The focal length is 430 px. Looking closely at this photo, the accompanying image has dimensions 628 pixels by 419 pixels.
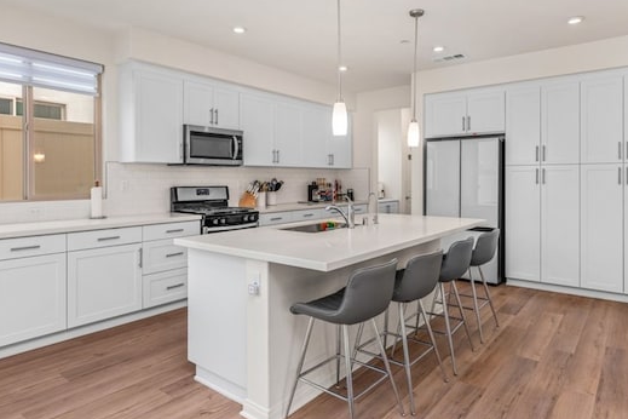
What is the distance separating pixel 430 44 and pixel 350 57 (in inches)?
35.9

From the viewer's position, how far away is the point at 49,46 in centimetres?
371

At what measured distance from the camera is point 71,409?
2.37 meters

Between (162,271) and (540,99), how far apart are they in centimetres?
421

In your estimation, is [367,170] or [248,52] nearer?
[248,52]

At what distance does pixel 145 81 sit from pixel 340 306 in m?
3.09

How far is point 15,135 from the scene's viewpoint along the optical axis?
144 inches

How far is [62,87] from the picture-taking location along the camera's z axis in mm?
3855

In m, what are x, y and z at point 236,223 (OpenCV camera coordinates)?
(-0.79, 0.14, 4.44)

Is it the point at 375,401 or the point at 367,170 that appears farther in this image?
the point at 367,170

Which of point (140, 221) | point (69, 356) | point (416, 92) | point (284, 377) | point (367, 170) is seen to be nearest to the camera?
point (284, 377)

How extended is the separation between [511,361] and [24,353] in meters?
3.37

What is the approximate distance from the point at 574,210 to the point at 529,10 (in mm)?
2122

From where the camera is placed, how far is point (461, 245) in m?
2.93

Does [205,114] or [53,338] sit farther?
[205,114]

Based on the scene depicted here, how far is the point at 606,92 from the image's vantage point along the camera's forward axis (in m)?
4.15

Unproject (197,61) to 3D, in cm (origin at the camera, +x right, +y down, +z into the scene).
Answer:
(-118, -151, 438)

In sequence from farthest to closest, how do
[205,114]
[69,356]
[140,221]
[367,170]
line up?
[367,170] > [205,114] > [140,221] > [69,356]

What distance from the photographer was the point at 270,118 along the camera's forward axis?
208 inches

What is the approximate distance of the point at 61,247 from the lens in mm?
3208

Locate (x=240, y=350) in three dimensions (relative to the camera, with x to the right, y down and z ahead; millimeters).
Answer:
(-400, 764, 2378)

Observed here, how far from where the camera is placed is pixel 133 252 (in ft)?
12.0

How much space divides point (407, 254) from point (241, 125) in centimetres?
256
